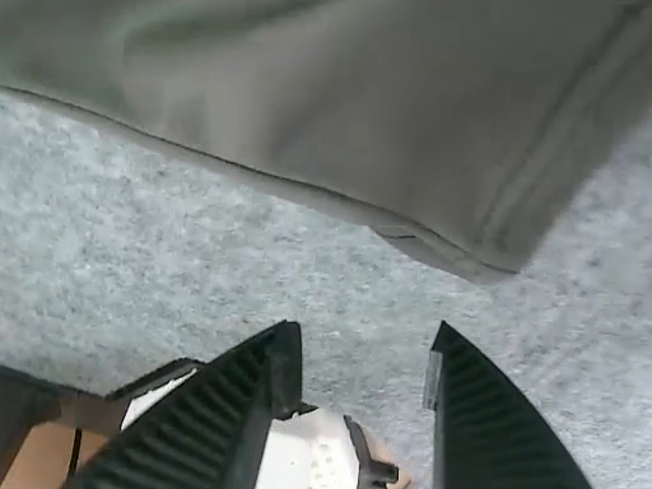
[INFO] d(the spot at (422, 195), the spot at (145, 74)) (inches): 3
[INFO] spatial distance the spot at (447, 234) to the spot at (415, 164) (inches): 1
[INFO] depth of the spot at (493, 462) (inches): 3
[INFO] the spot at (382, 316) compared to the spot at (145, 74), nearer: spot at (145, 74)
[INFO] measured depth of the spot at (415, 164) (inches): 6
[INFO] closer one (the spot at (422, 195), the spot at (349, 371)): spot at (422, 195)
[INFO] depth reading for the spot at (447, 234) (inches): 7
